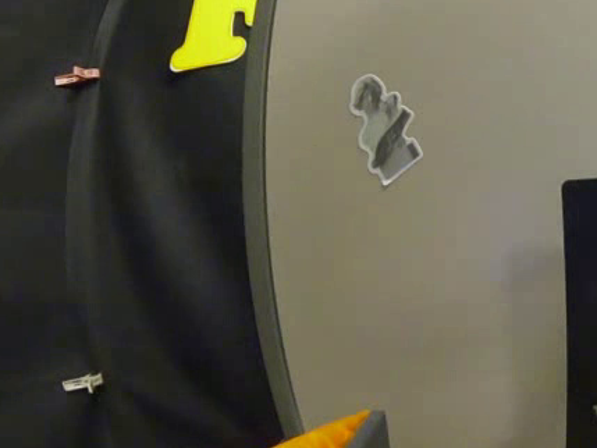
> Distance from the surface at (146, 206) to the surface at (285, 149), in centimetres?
73.0
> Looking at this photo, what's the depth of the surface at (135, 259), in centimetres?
92.3
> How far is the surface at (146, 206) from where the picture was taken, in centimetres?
91.4
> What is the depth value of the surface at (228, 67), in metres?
0.858
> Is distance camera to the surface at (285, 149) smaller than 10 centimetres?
nope
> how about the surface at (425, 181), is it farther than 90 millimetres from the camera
yep
